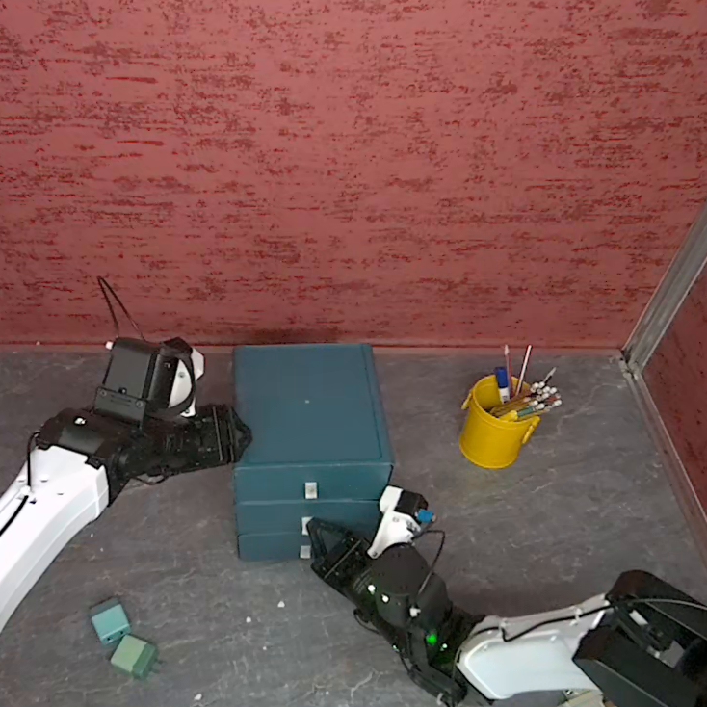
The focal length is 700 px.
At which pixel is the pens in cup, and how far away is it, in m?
(526, 398), 0.956 m
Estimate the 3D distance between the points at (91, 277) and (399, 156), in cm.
52.6
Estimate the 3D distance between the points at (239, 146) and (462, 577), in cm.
67.0
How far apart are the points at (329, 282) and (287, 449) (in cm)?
43.3
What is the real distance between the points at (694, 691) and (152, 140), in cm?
87.4
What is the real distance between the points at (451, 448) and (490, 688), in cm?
50.3
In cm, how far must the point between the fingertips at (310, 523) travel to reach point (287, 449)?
11.8
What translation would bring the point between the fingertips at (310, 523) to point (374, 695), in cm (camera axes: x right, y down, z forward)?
7.7, 20.9, -2.1
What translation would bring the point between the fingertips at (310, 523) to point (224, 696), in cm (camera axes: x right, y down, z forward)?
-10.7, 21.1, -2.0
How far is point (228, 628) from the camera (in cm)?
91.2
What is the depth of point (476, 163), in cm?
99.3
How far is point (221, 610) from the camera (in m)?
0.928
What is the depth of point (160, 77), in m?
0.894
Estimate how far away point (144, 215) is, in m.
1.056
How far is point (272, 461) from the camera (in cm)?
81.1
